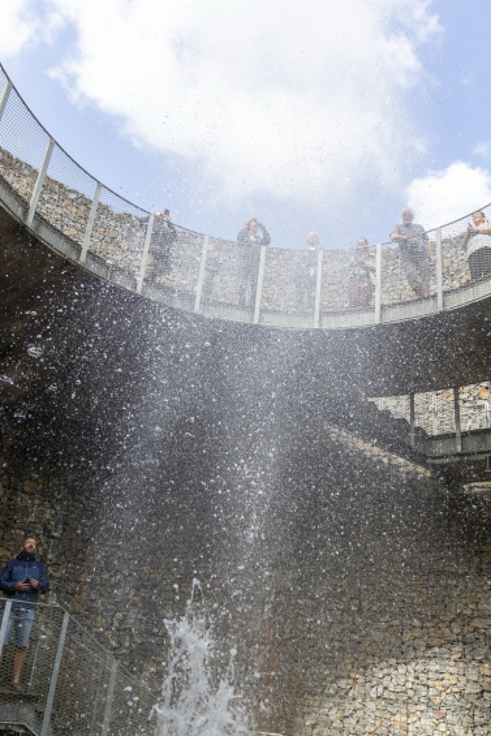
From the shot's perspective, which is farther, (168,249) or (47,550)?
(47,550)

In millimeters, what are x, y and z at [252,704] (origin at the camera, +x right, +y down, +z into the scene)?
(90, 4673, 9451)

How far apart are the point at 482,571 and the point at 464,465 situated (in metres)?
1.57

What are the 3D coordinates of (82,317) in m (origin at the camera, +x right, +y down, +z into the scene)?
(-1.91, -0.59, 8.16)

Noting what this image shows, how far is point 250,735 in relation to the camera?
24.5 feet

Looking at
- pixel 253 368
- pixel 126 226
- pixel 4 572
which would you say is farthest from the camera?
pixel 253 368

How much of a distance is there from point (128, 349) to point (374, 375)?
328 centimetres

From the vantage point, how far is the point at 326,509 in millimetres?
10490

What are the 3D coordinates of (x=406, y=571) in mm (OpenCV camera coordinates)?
(2284, 2874, 9662)

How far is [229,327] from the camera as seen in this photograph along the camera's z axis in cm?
879

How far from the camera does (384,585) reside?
9696mm

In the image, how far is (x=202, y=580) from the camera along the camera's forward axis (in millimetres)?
10321

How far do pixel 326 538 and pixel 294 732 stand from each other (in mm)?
2693

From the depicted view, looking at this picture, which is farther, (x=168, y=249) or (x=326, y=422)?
(x=326, y=422)

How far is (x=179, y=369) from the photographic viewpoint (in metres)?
9.70

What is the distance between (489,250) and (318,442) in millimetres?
4435

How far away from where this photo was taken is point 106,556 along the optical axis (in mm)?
10388

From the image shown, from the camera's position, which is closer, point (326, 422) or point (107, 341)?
point (107, 341)

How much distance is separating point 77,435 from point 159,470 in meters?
1.40

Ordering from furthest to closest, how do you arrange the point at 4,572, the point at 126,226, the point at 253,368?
the point at 253,368, the point at 126,226, the point at 4,572

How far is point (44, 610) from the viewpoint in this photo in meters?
5.92

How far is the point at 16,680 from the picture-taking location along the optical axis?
5.61 meters

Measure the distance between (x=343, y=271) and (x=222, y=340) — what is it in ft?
5.87
